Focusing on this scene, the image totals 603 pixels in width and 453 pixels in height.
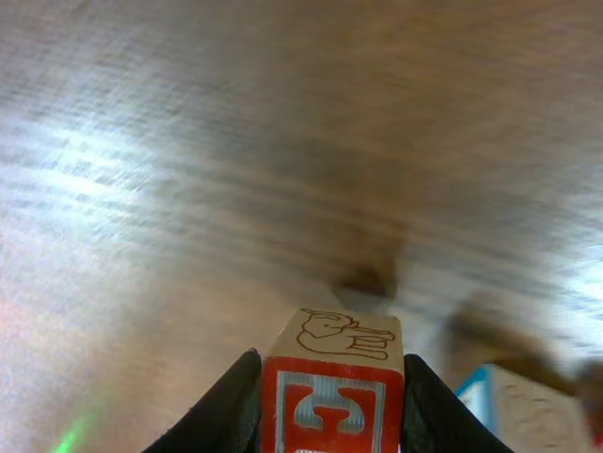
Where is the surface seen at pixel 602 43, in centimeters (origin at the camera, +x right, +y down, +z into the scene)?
(5.2, -3.2, 6.6)

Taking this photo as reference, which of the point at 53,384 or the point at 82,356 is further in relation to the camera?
the point at 53,384

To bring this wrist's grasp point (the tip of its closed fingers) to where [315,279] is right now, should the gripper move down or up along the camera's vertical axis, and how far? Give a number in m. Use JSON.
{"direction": "up", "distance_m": 0.019}

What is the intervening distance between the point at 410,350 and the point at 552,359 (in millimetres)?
39

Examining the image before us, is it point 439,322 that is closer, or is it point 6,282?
point 439,322

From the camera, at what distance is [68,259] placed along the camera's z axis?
143mm

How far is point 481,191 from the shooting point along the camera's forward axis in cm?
8.8

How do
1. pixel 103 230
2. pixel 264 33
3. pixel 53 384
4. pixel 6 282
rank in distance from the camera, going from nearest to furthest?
1. pixel 264 33
2. pixel 103 230
3. pixel 6 282
4. pixel 53 384

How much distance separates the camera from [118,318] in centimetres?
15.6

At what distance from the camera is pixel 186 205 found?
114mm

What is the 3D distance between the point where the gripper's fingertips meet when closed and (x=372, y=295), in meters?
0.03

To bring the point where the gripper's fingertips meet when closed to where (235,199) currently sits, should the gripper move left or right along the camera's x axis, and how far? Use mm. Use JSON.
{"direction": "left", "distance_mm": 23}

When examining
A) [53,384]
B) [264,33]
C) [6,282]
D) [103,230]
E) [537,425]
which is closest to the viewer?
[264,33]

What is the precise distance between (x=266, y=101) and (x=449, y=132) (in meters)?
0.04

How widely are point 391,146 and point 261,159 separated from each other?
31mm

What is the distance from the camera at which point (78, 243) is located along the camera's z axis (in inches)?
5.37

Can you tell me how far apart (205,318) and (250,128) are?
0.07 metres

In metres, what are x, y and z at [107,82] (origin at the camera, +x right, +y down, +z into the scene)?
(-0.046, -0.034, 0.099)

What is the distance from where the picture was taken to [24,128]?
4.52 inches

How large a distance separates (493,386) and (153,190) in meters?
0.11

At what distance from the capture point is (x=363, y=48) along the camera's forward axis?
78 mm

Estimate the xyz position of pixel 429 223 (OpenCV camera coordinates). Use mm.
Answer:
(31, -1, 96)

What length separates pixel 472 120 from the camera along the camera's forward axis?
0.08 metres

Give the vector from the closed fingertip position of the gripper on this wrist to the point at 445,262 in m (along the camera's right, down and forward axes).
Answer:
(0.030, -0.025, 0.006)

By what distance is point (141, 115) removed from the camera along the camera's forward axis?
0.10 meters

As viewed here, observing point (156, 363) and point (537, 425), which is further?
point (156, 363)
